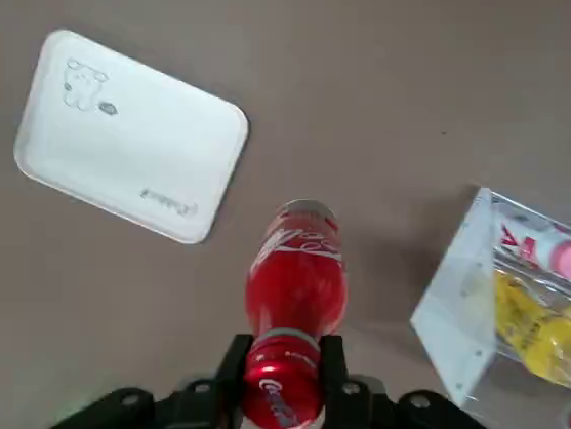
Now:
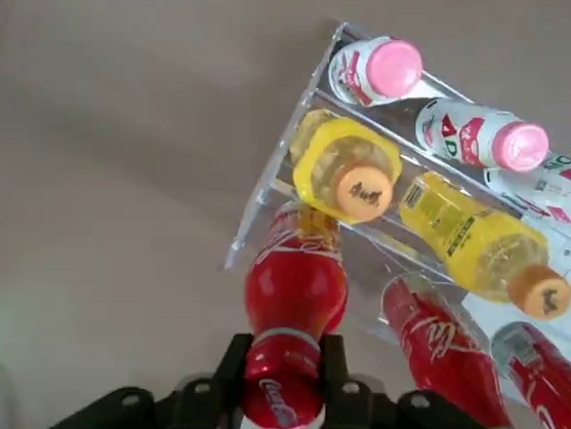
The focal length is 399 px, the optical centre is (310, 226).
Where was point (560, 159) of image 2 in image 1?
out of view
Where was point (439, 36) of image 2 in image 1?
[560, 189]
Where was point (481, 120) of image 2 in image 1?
out of view
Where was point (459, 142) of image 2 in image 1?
out of view
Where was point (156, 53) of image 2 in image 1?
[340, 221]
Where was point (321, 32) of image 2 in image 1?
[467, 195]
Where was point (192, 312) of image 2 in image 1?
hidden
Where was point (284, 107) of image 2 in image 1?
[439, 251]
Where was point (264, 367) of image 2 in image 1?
moved
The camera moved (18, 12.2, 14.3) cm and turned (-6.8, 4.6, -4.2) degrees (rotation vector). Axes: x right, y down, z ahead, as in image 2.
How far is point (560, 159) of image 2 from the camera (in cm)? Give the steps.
Same point in image 1: out of view, so can't triangulate
Depth by eye ~ 42.4 cm
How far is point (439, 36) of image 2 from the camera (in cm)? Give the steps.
Same point in image 1: (560, 189)
Lens distortion: small
Without the rotation = (560, 189) rotated by (6.8, -4.6, 4.2) degrees = (524, 160)
Shift in y = 160 - 36 = 124 px
Pixels from centre = 160 - 226 = -66 px
Depth = (focal length * move down - pixels from centre * move ahead) / shift = (399 * 12.2 - (-66) * 14.3) / 124 = (4867.8 - (-943.8)) / 124 = 5811.6 / 124 = 46.9 cm
